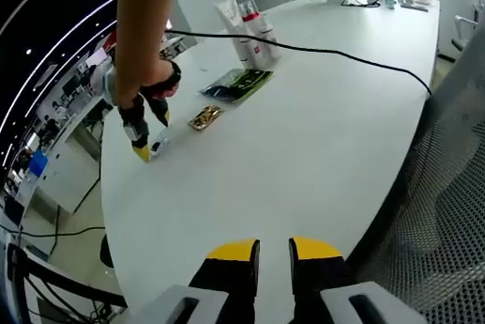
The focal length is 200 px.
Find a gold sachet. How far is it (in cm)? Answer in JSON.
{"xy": [205, 116], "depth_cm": 36.8}
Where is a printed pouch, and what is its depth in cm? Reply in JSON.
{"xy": [236, 84], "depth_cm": 41.5}
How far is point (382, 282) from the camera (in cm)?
12.2
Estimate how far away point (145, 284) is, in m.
0.172
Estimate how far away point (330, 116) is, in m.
0.272
